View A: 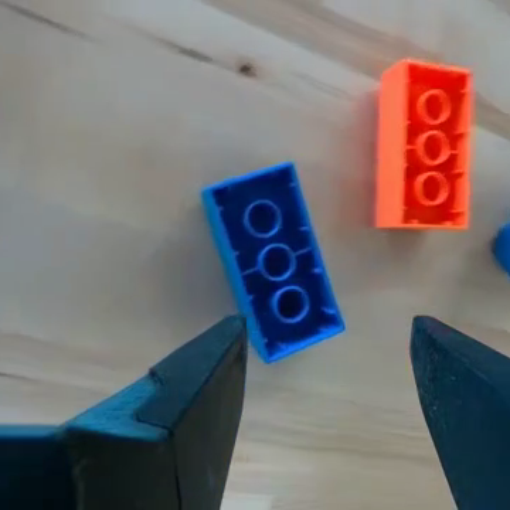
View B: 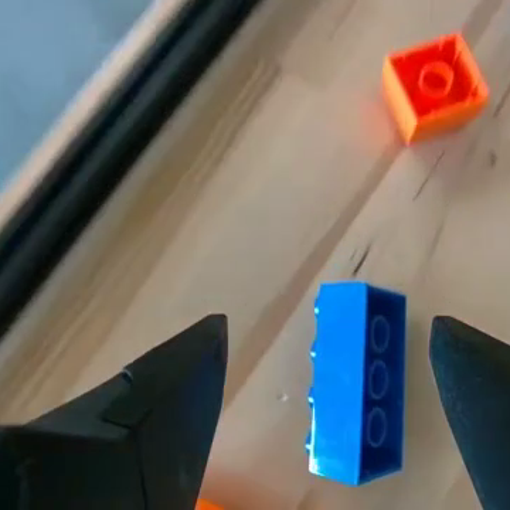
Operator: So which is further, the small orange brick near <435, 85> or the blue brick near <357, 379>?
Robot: small orange brick
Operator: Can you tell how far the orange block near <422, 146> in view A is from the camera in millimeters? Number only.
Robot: 179
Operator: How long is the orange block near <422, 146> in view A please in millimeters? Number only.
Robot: 64
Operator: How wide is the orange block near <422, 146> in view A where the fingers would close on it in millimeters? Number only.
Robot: 37
